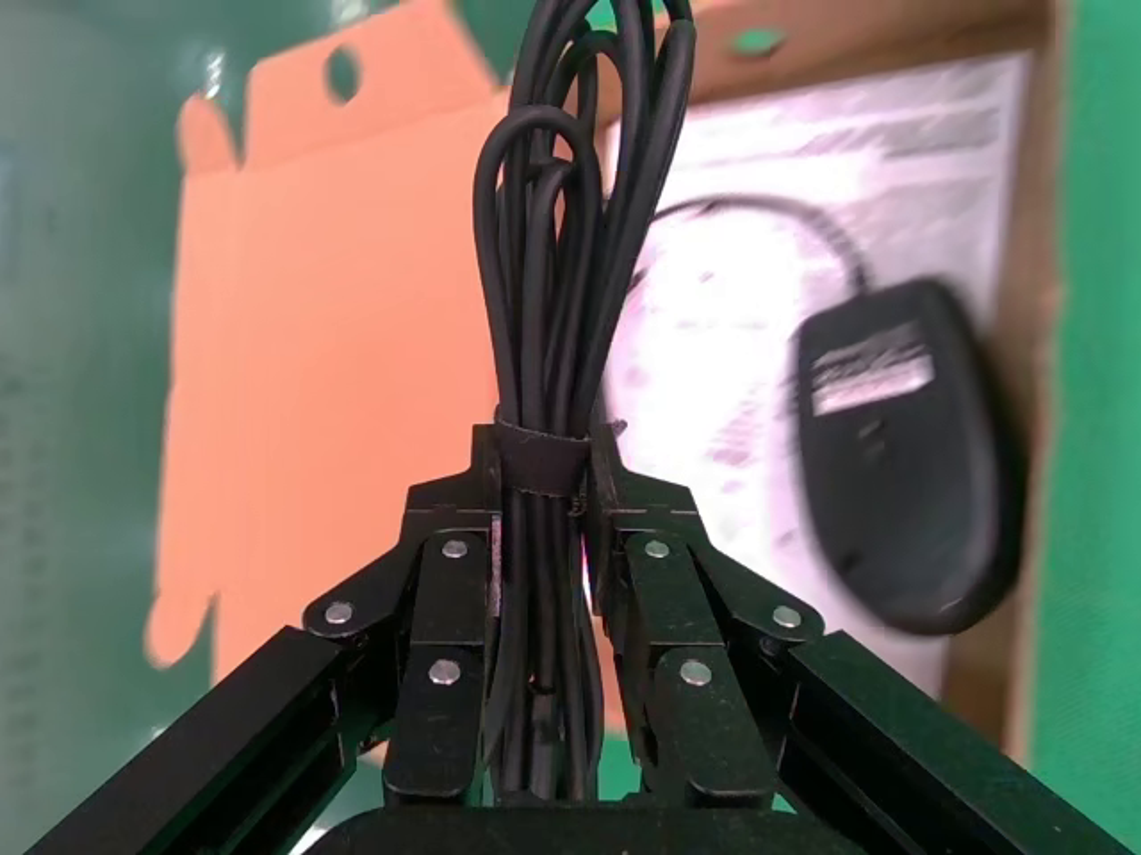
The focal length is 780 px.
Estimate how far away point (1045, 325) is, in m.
0.213
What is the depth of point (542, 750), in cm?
15.1
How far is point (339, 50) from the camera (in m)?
0.398
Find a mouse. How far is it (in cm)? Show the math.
Pixel: (911, 462)
Endpoints: (843, 304), (970, 625)
Apparent size = √((970 − 843)² + (625 − 304)²) = 345 px
Physical size ≈ 9.7 cm
Distance from the camera = focal length × physical size ÷ apparent size = 780 × 9.7 ÷ 345 = 21.9 cm
